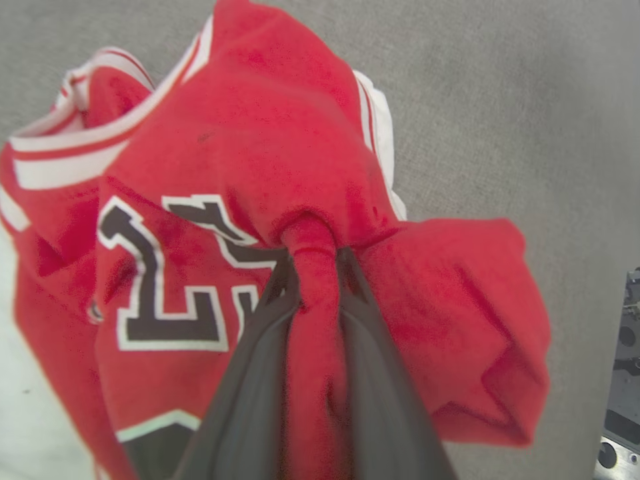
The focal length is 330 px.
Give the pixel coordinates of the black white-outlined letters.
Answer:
[149, 276]

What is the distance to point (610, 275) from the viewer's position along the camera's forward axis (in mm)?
183

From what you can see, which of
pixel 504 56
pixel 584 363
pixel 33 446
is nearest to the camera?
pixel 33 446

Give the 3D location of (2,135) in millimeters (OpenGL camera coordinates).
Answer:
(-140, 46, -140)

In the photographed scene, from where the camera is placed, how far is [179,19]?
0.168 metres

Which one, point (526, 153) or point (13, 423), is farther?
point (526, 153)

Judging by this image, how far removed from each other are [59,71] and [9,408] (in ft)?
0.481

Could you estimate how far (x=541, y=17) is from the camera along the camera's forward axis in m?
0.226

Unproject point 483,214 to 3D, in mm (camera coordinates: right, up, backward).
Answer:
(86, 14, -169)

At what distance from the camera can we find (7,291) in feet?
0.399

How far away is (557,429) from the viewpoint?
6.02 inches

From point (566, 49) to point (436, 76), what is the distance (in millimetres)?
129

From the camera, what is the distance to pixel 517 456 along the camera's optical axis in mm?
145

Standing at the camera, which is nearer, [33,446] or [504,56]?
[33,446]

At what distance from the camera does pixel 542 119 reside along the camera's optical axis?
19.8 cm

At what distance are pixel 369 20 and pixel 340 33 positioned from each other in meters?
0.023

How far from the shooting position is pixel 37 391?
4.54 inches

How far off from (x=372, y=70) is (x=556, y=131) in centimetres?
12.8
